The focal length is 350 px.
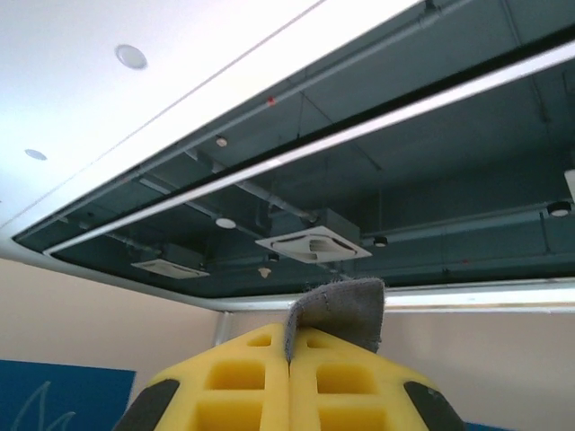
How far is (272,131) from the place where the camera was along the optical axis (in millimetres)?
3048

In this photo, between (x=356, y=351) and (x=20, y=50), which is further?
(x=20, y=50)

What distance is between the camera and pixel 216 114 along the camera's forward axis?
1.866 metres

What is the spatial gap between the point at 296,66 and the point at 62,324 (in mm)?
1265

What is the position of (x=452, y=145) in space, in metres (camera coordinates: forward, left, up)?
(3.061, -1.452, 0.607)

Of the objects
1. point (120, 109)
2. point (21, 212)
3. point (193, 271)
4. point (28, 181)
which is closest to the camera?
point (120, 109)

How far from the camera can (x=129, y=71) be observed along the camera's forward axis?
162.3 centimetres

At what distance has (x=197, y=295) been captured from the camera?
20.461 feet

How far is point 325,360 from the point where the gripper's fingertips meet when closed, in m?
0.023

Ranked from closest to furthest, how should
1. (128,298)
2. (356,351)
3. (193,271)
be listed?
(356,351)
(128,298)
(193,271)

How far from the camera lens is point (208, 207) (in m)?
3.814

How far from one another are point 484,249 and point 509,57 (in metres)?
2.665

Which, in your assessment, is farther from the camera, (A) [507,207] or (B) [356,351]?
(A) [507,207]

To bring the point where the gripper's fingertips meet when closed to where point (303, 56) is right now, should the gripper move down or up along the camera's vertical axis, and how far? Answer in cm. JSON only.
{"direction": "up", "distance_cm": 69.1}

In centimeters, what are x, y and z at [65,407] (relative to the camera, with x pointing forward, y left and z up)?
(74.1, 46.8, -40.7)

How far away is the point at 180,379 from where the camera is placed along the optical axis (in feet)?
0.210

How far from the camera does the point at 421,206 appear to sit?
3.579 m

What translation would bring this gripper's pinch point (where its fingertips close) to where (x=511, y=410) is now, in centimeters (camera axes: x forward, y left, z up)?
(47.5, -36.6, -28.4)

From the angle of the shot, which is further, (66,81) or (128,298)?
(66,81)

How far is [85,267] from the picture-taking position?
18.088 feet

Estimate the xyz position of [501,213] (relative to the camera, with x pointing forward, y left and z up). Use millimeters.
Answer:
(3093, -1908, 20)

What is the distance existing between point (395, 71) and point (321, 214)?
152.9cm

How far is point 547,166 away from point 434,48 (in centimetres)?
175.7

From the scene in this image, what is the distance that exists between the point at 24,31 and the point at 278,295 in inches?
167.38

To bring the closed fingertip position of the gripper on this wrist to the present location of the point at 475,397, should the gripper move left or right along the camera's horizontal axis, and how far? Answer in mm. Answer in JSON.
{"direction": "right", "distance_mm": 328}

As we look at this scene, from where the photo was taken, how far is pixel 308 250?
3.770 meters

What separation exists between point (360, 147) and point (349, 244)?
0.966 metres
